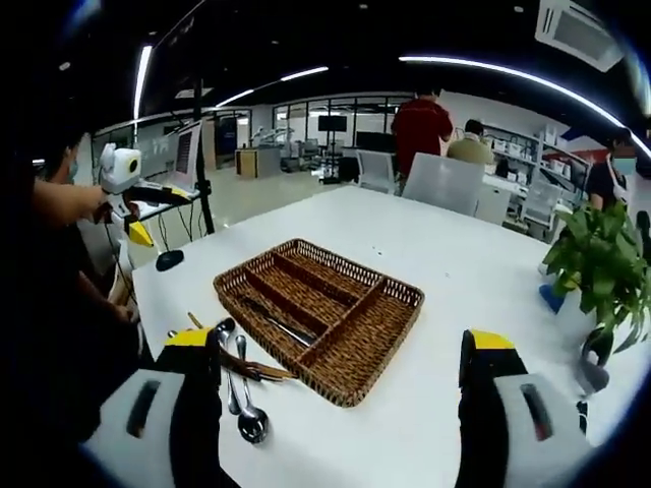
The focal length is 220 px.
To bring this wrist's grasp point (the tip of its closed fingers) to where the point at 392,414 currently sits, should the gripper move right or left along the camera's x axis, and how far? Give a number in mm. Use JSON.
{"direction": "right", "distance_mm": 66}

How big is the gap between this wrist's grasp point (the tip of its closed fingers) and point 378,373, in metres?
0.190

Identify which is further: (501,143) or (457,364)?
(501,143)

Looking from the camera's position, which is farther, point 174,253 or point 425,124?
point 425,124

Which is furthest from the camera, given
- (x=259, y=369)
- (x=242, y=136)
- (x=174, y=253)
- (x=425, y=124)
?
(x=242, y=136)

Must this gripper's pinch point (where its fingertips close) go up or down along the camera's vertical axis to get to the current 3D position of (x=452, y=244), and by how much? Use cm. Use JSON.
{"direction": "up", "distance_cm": 3.2}

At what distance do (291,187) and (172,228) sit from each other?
2487mm

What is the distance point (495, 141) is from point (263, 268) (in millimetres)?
4868

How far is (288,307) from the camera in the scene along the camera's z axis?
1.232 ft

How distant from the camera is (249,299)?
0.403m

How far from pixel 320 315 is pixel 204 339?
31.6 cm

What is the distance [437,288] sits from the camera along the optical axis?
1.527ft

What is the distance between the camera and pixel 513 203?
212.4 cm

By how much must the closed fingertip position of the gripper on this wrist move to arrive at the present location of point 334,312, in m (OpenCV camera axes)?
(-0.017, 0.087, 0.263)

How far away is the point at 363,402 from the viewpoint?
239 millimetres

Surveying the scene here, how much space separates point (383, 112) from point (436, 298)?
5945mm

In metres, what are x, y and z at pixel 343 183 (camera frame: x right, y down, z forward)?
(0.132, -1.192, 4.624)

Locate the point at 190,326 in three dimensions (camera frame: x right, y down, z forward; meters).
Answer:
(-0.289, 0.176, 0.324)

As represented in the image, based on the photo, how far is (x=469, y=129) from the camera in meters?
1.659

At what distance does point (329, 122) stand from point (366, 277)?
4.430 meters

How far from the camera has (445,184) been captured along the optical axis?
1.041 metres

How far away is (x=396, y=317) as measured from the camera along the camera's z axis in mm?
383

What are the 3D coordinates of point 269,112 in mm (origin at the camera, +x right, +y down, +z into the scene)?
(-2280, -4189, 6039)

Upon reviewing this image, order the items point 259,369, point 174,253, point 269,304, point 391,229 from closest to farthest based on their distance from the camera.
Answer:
point 259,369 → point 269,304 → point 174,253 → point 391,229

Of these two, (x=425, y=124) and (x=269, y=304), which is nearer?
(x=269, y=304)

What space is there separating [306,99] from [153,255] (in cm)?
596.8

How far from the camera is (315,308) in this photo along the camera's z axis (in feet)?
1.306
